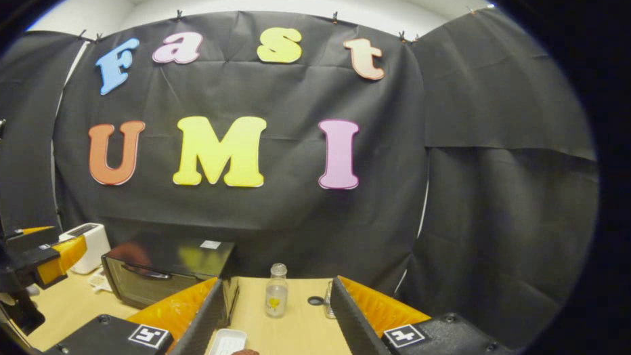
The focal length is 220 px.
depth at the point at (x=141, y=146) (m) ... 0.662
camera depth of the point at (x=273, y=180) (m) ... 0.810
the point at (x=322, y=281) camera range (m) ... 0.713
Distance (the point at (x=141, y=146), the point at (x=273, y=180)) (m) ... 0.576
